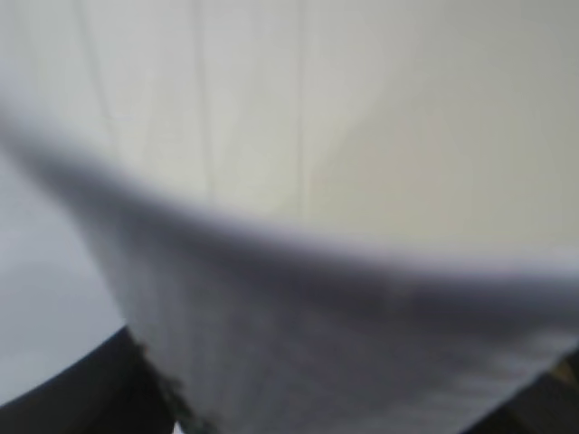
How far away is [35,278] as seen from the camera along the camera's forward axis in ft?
1.146

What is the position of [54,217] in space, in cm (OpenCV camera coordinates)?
(-21.2, 1.2, 40.0)

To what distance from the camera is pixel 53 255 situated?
0.369 meters

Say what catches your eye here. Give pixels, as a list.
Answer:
- paper cup (298, 298)

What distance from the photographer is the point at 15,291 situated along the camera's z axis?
33.8cm

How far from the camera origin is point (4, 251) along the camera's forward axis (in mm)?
363

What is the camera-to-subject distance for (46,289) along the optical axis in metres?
0.343

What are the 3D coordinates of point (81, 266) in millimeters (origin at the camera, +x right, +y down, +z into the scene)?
(-173, 51, 366)

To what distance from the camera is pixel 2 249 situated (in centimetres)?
36.4

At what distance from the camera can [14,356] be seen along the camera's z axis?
0.300m

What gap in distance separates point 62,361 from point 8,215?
0.161m

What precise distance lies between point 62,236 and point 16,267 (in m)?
0.044

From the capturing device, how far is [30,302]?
0.333m
